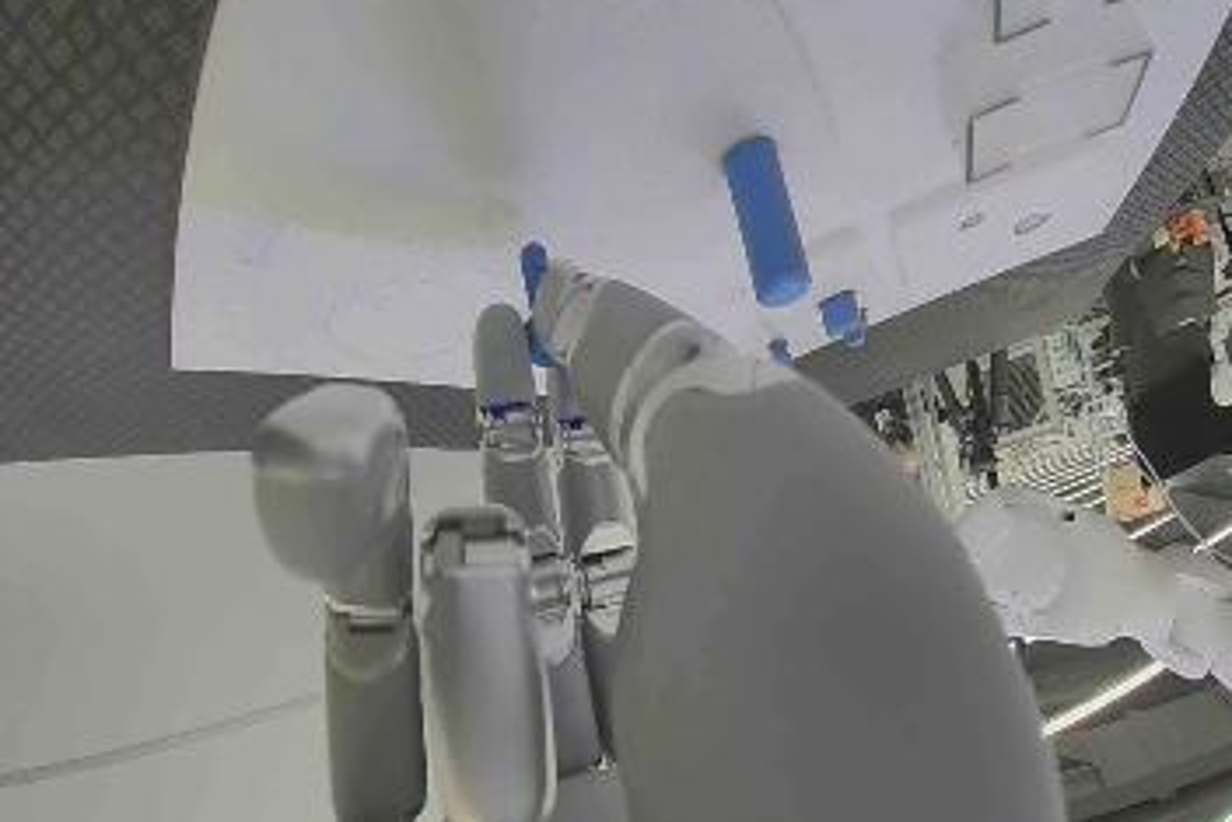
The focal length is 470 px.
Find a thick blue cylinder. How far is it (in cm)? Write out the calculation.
Position in the image: (768, 218)
Opposite edges: (746, 142), (787, 302)
Size in pixels = √((787 - 746)² + (302 - 142)²) = 165 px
Physical size ≈ 4.2 cm
Distance from the camera = focal length × physical size / size in pixels = 470 × 4.2 / 165 = 12.0 cm
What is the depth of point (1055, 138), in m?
0.123
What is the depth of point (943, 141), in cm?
14.7
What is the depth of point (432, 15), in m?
0.071
